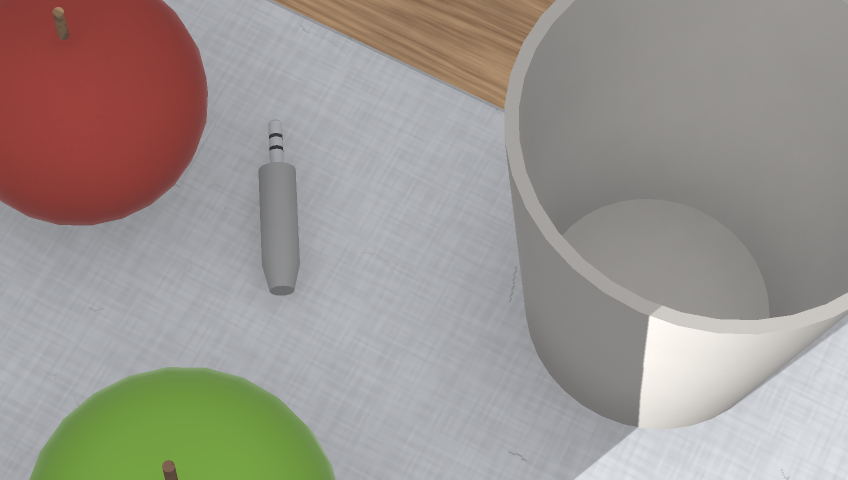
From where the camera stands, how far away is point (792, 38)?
420 mm

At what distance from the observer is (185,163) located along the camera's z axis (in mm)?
455

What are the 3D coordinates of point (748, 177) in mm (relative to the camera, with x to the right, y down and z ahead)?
(79, -15, 461)

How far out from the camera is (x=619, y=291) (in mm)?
372

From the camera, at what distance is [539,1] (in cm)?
125.3

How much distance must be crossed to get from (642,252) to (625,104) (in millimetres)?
47

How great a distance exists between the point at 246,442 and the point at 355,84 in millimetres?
136

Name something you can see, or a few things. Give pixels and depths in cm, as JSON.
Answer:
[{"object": "plug", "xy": [279, 217], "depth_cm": 46.9}]

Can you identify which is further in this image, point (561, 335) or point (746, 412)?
point (746, 412)

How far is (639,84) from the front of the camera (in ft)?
1.447

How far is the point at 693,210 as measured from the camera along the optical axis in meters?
0.481

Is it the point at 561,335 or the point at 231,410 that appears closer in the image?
the point at 231,410

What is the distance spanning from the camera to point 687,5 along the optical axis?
41.9cm

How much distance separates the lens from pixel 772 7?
1.363ft

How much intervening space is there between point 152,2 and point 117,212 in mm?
50

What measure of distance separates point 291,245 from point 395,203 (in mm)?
32

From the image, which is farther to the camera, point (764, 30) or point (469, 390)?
point (469, 390)

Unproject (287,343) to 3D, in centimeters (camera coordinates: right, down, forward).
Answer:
(-3.4, 2.5, 46.5)
